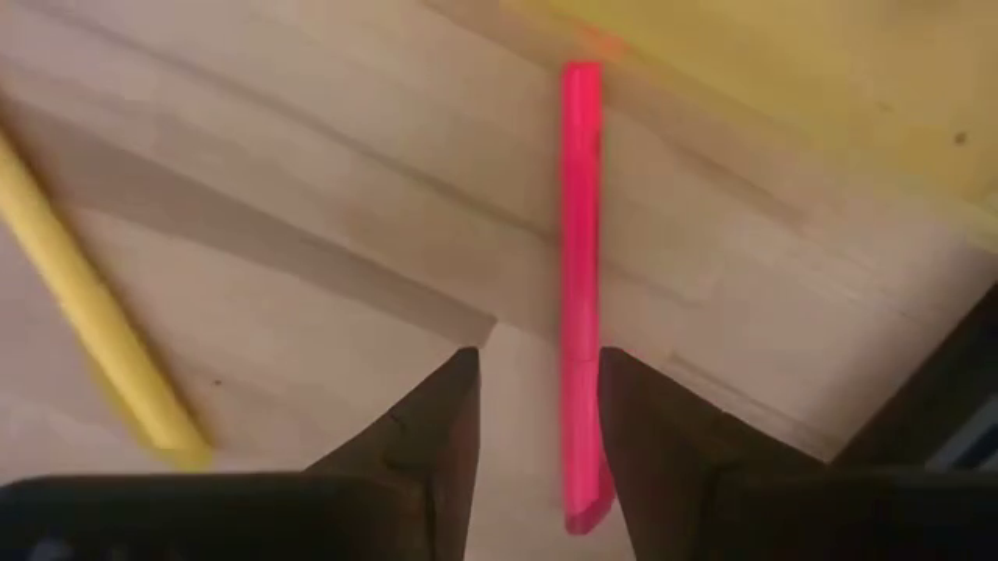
the pink marker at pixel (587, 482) above/below tool axis (wrist cam)	6 cm down.
the yellow tray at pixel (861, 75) z-depth	12 cm.
lateral correction for the pink marker	Right.
estimated depth of the pink marker	15 cm.
the yellow tray left or right of hand	Right.
Vertical direction from the gripper's centerline to the yellow tray in wrist view	Up.
